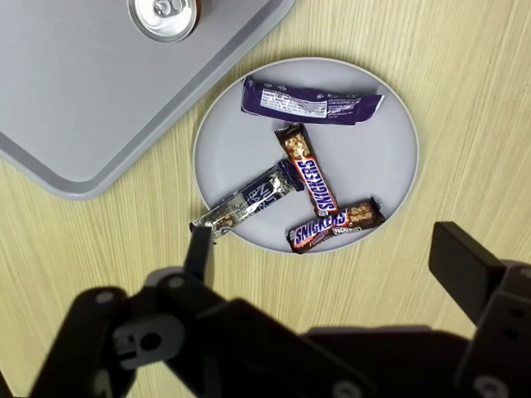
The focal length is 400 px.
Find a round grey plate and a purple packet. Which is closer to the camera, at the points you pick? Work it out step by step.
Round grey plate: at (366, 151), depth: about 47.8 cm
Purple packet: at (298, 105), depth: about 42.3 cm
Compare the depths: 42.3 < 47.8
Closer: purple packet
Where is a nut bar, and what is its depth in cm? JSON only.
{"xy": [293, 137], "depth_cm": 44.8}
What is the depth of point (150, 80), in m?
0.449
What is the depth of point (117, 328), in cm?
10.1
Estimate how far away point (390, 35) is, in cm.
41.1
